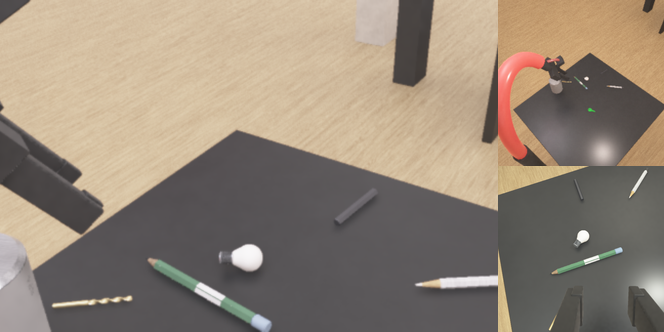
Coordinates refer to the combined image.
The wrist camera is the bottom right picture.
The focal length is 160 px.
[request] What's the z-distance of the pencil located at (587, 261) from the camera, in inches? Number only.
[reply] 11.4
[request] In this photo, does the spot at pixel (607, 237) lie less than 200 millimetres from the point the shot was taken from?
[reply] no
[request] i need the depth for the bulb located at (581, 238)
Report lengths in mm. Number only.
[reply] 300
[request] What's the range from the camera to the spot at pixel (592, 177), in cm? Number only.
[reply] 39.8
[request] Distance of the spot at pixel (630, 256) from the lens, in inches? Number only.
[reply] 11.6
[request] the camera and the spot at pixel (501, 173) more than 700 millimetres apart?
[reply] yes
